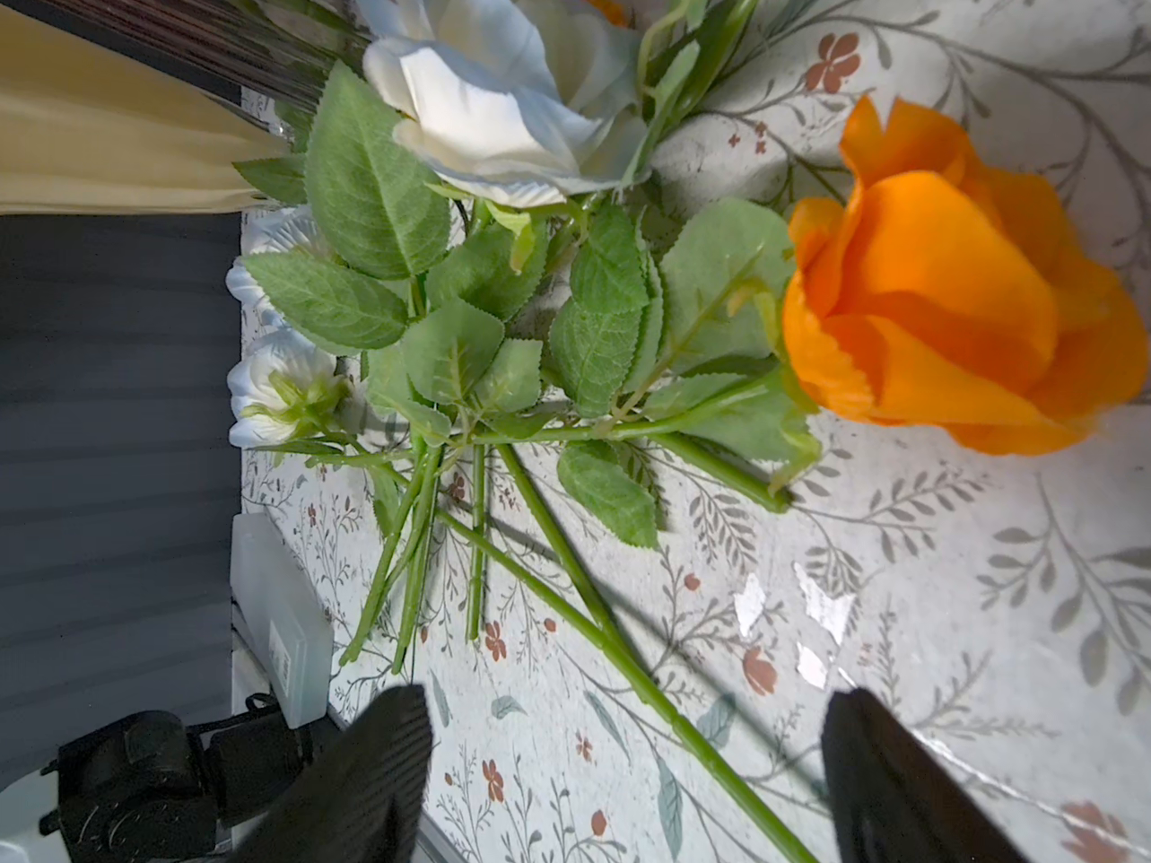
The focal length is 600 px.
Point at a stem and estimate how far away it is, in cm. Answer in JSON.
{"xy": [677, 443], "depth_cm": 20.0}
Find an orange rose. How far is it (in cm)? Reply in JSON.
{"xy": [953, 316], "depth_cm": 9.9}
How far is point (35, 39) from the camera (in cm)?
32.4
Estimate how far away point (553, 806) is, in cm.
25.9
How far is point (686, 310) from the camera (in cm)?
17.3
